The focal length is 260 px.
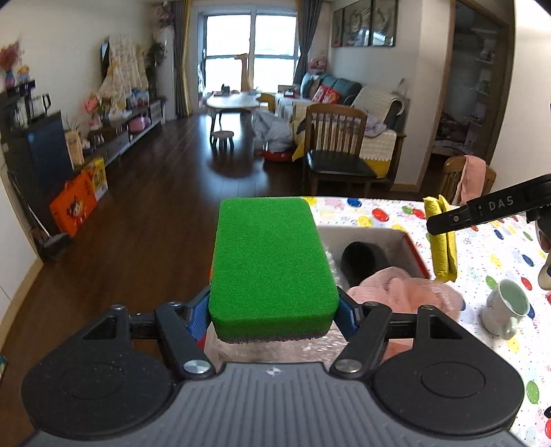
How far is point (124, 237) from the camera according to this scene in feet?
5.13

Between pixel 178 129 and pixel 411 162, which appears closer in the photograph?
pixel 411 162

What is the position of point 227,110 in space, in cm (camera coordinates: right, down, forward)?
(-54.9, -144.8, 286.4)

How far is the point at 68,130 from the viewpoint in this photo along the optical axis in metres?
1.68

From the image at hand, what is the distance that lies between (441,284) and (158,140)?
362.9cm

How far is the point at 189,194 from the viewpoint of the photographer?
203.3cm

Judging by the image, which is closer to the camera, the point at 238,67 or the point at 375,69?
the point at 375,69

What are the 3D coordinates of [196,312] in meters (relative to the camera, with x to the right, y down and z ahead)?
(-0.033, 0.036, 0.106)

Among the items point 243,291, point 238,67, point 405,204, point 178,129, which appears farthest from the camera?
point 238,67

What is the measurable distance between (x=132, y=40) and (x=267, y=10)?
2.37m

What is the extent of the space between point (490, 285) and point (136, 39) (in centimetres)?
443.2

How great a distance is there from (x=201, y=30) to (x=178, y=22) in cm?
54.5

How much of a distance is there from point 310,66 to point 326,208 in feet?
14.27

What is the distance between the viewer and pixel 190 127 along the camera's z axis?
3615mm

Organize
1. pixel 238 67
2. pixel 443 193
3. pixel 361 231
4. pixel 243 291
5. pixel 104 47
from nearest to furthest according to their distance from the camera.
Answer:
pixel 243 291 → pixel 361 231 → pixel 443 193 → pixel 104 47 → pixel 238 67

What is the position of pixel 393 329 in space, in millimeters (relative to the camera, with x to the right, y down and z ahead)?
(47, 39, 86)

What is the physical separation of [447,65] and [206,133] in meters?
3.03

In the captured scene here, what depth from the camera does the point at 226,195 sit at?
6.698 ft

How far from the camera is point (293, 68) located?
4.14 metres

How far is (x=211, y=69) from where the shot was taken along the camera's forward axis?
4.07m

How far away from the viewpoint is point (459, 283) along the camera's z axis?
40.7 centimetres

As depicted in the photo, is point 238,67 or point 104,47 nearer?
point 104,47

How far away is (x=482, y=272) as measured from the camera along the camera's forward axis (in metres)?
0.43
